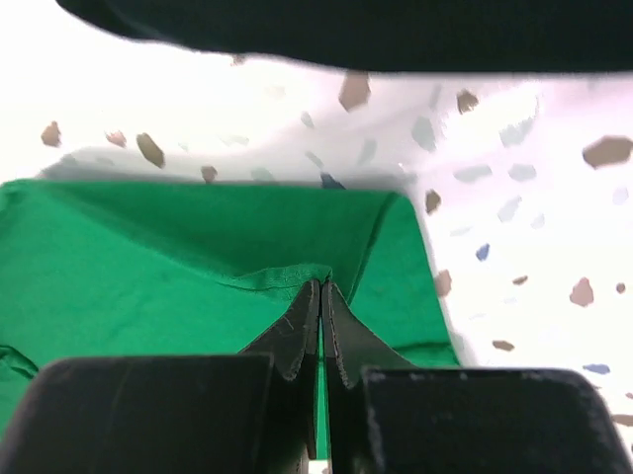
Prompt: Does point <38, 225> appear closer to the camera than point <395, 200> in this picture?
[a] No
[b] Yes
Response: [a] No

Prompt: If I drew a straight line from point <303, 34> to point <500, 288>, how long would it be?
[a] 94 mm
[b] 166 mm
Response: [b] 166 mm

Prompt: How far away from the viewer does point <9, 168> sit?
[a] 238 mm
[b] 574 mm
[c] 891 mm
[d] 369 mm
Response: [a] 238 mm

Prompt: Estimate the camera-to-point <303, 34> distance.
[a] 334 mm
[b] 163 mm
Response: [b] 163 mm

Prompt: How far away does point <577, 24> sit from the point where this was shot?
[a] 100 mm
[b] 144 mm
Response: [b] 144 mm

